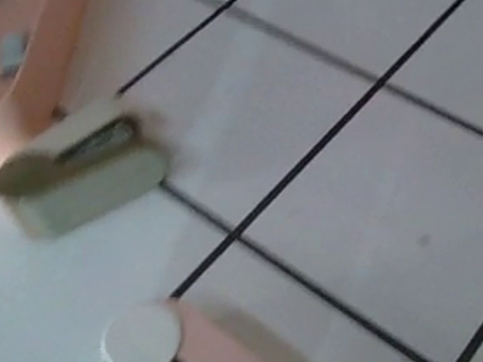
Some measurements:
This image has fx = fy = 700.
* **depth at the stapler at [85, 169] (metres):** 0.27
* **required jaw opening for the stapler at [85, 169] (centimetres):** 6
